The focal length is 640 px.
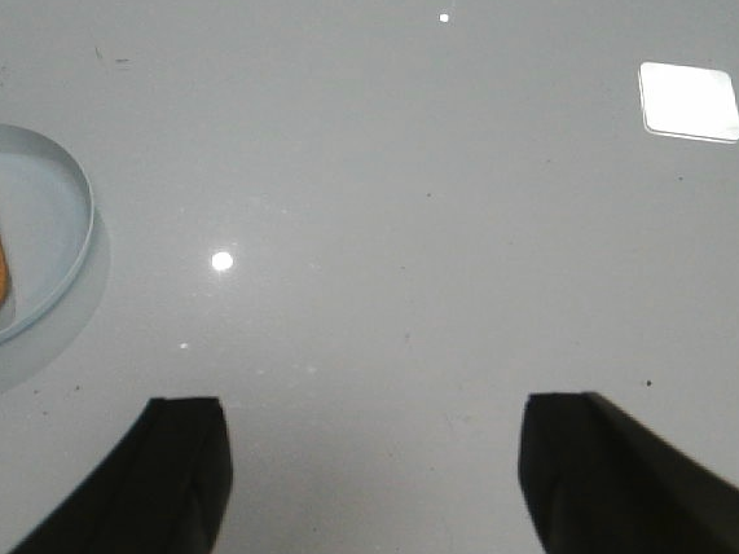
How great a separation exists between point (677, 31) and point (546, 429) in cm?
58.2

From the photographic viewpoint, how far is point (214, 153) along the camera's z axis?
0.473 meters

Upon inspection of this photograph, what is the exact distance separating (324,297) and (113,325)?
0.133m

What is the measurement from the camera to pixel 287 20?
1.815 feet

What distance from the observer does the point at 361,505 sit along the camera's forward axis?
1.150ft

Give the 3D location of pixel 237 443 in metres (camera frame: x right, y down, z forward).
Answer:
(-0.075, 0.095, 0.364)

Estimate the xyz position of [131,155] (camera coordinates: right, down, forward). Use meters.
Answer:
(-0.176, -0.089, 0.469)

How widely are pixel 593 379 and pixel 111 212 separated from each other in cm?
33.7

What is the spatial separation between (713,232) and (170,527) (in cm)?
46.8

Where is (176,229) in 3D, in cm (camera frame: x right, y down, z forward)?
(-13.3, -3.2, 43.7)

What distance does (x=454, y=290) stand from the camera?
422 millimetres

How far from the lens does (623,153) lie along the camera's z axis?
1.617 feet

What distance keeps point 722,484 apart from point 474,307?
0.337 m

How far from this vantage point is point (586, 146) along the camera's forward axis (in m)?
0.494

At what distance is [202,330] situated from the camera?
39.9 centimetres

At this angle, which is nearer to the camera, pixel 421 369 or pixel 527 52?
pixel 421 369

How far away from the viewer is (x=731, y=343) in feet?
1.355

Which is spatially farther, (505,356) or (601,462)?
(505,356)

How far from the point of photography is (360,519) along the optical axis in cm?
34.6

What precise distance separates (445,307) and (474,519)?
13.0cm

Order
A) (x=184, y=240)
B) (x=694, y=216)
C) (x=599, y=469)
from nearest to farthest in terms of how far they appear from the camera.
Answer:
(x=599, y=469), (x=184, y=240), (x=694, y=216)

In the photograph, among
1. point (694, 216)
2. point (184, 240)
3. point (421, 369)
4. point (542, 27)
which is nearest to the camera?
point (421, 369)

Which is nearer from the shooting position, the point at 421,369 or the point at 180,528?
the point at 180,528
